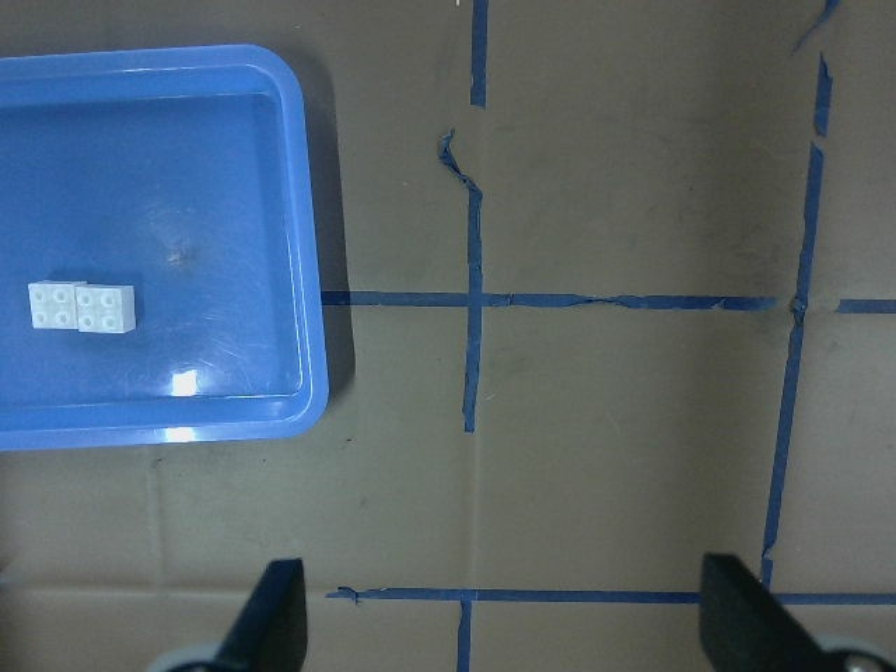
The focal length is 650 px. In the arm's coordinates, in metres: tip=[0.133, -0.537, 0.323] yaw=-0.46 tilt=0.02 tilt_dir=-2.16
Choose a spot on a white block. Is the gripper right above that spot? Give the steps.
White block: at (104, 304)
Going straight down, the gripper lands at: (469, 355)
Gap right in the picture ≈ -0.256 m
Gap up in the picture ≈ 0.045 m
Picture right, in the arm's axes = (cos(yaw), sin(yaw)) = (cos(-0.46), sin(-0.46)) = (0.896, -0.444)
Picture up, in the arm's axes = (-sin(yaw), cos(yaw)) = (0.444, 0.896)
Move = gap right · picture right + gap up · picture up = -0.256 · (0.896, -0.444) + 0.045 · (0.444, 0.896) = (-0.209, 0.154) m
Target = tip + move = (0.133, -0.537) + (-0.209, 0.154) = (-0.076, -0.383) m
Distance to move = √((-0.209)² + 0.154²) = 0.260 m
Lined up (within 0.02 m)? 0.260 ≥ 0.02, so no
